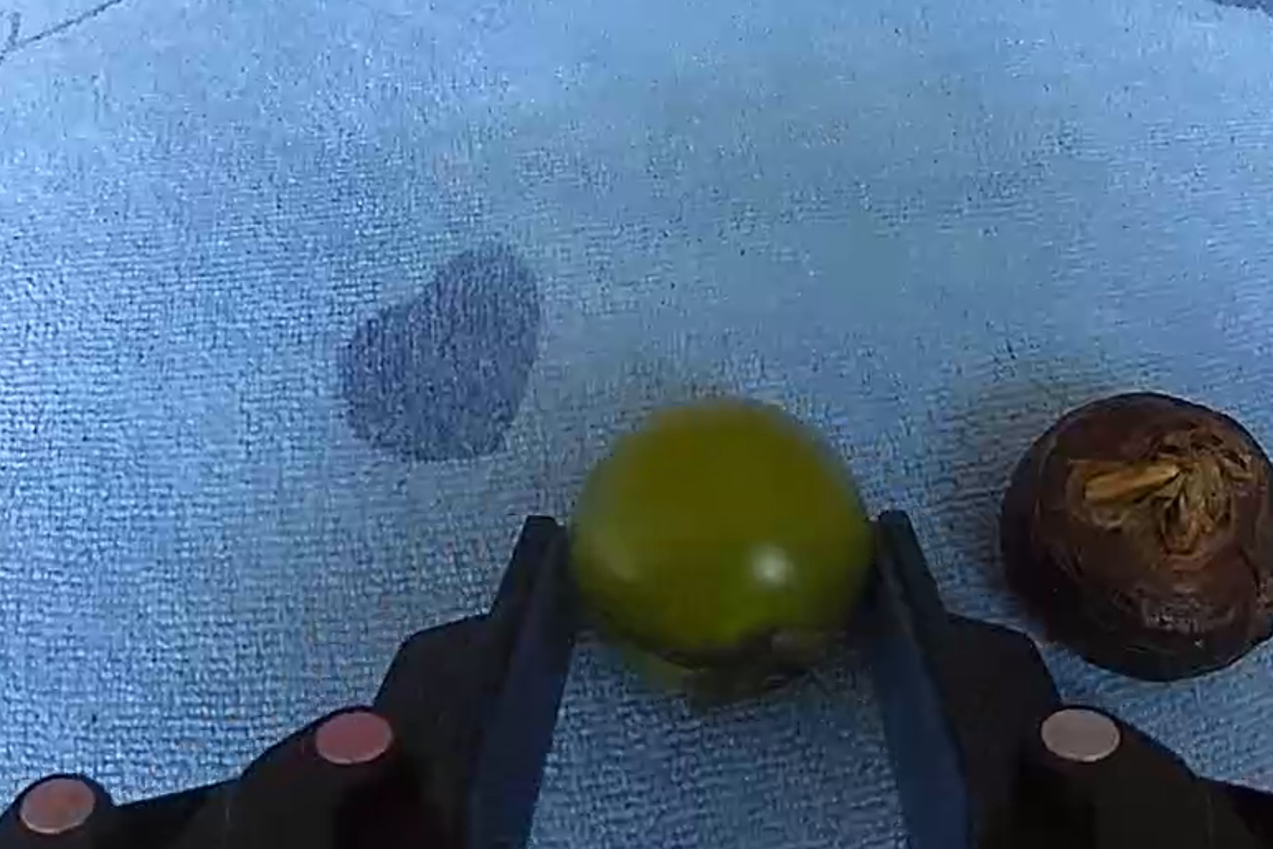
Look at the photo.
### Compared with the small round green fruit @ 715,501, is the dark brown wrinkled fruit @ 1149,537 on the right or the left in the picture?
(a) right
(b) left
(a) right

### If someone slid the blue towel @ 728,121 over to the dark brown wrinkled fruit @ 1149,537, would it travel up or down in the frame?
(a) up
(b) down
(b) down

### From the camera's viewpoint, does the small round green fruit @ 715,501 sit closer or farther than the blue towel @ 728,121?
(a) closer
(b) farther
(a) closer

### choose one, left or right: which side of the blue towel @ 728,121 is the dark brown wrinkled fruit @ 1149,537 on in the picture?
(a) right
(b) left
(a) right

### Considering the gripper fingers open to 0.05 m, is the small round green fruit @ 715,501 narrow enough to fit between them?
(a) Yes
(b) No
(a) Yes

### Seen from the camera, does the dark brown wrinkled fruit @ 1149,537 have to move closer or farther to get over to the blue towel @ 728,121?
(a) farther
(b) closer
(a) farther

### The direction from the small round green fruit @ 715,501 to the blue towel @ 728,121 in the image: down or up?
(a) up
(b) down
(a) up

